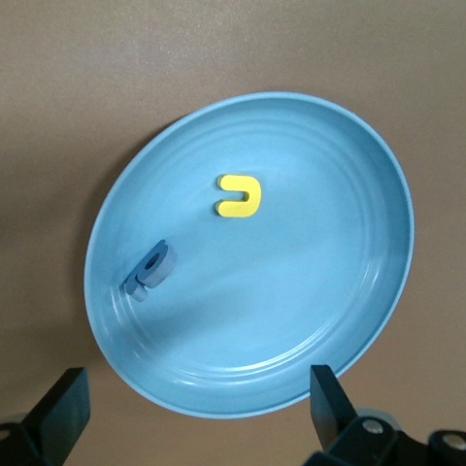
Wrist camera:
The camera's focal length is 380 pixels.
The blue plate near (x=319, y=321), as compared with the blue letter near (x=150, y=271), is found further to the right in the image.
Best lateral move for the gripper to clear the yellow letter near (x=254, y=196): left.
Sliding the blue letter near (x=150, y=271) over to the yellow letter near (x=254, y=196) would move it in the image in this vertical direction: up.
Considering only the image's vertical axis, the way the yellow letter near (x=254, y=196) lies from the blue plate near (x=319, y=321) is up.
